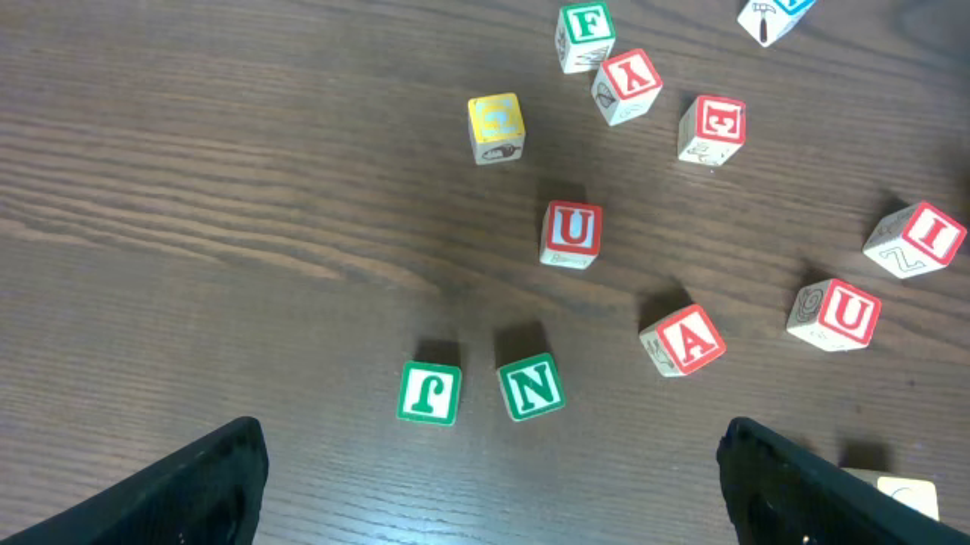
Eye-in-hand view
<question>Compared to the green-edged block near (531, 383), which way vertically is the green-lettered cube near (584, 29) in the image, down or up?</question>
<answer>up</answer>
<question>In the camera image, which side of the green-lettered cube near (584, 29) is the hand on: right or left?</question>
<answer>left</answer>
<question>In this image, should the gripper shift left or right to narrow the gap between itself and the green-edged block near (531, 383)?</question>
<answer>right</answer>
